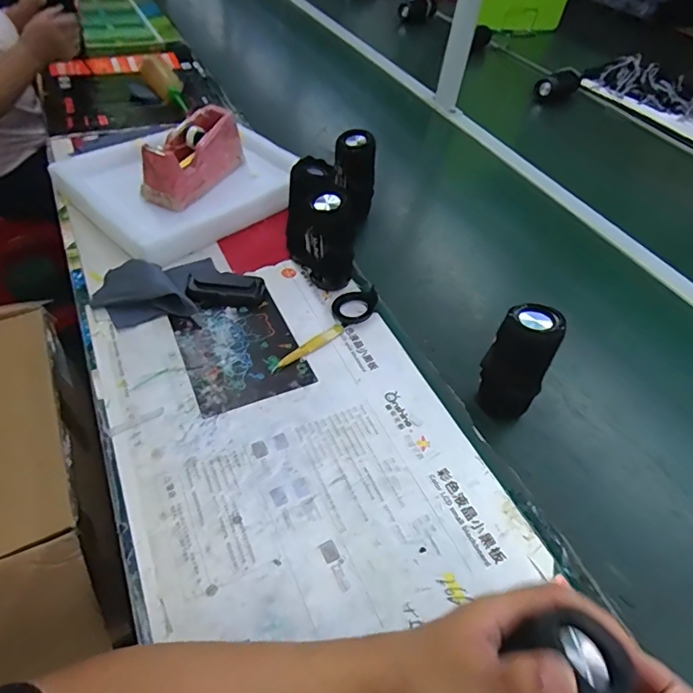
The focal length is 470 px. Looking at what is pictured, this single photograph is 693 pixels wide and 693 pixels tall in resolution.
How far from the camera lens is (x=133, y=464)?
1.650ft

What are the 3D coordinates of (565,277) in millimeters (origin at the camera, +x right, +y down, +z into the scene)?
(404, -128, 870)

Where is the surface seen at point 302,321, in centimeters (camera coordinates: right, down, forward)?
(-6.2, -3.5, 66.2)

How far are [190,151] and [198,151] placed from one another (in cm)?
2.2

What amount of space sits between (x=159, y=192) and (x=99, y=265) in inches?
6.09

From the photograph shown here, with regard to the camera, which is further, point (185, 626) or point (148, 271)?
point (148, 271)

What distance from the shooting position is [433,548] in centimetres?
47.2

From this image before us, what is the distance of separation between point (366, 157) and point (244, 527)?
1.953 feet

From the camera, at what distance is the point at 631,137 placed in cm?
139.6

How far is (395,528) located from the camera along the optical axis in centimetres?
48.1

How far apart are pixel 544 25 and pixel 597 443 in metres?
2.020

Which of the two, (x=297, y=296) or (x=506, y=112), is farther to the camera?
(x=506, y=112)

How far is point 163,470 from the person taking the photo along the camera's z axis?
1.644 feet

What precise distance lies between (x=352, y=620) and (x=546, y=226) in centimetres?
74.8

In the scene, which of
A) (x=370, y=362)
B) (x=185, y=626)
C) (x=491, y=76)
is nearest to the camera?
(x=185, y=626)

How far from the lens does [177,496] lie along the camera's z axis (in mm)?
486

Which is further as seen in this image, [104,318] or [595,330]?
[595,330]

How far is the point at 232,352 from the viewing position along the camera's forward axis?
0.615 meters

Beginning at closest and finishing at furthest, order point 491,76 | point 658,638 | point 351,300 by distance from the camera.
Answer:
point 658,638
point 351,300
point 491,76

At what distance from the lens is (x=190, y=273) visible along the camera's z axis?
0.690 m

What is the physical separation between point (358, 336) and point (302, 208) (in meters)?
0.189

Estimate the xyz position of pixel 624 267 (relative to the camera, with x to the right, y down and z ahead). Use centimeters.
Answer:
(49.0, -14.0, 83.2)

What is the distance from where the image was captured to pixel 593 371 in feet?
2.995
